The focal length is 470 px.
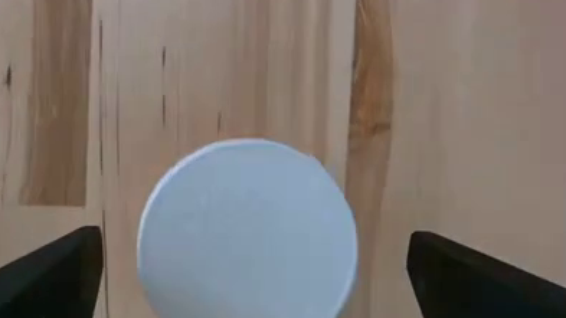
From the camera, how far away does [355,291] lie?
0.167 metres

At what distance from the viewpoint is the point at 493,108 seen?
0.180 meters

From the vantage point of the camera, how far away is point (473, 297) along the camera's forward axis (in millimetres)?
89

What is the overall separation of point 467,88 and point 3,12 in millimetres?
159

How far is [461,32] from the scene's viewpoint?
17.6 cm

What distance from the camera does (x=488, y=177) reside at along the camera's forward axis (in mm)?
180

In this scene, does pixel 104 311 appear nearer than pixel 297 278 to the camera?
No

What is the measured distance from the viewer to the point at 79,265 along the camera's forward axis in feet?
0.281

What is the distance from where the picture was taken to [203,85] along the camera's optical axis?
15.3 cm

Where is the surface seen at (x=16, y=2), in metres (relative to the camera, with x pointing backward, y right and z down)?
(-0.137, -0.083, -0.049)

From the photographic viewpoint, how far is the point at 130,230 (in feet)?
0.483

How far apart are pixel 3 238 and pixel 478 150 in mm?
166

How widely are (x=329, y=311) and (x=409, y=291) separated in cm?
8.7

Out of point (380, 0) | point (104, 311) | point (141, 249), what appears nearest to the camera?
point (141, 249)

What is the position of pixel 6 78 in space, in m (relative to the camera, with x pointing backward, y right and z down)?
(-0.137, -0.087, -0.026)

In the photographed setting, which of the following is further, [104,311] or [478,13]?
[478,13]

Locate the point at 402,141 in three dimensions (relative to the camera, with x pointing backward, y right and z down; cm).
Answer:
(-17.1, 4.1, -0.6)

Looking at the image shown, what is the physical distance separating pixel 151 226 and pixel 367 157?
0.097 m

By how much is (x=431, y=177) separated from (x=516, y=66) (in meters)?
0.051

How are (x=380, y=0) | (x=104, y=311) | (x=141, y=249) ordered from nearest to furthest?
(x=141, y=249)
(x=104, y=311)
(x=380, y=0)

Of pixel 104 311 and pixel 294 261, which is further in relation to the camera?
pixel 104 311

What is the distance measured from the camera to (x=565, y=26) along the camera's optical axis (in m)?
0.187

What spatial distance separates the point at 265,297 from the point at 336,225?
0.066 ft
